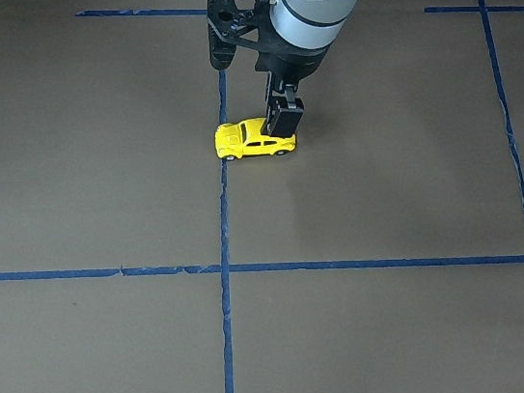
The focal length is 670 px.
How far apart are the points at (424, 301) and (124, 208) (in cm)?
39.8
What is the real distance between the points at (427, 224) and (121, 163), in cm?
41.3
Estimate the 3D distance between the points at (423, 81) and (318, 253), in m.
0.310
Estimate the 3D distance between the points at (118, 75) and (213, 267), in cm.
31.6
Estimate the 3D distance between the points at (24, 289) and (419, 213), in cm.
50.8
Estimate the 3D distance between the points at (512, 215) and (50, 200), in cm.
60.5
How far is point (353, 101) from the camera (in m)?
0.942
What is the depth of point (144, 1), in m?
1.004
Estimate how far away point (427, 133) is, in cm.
92.5
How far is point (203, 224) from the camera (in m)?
0.854
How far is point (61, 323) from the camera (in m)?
0.801
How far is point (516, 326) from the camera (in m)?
0.819
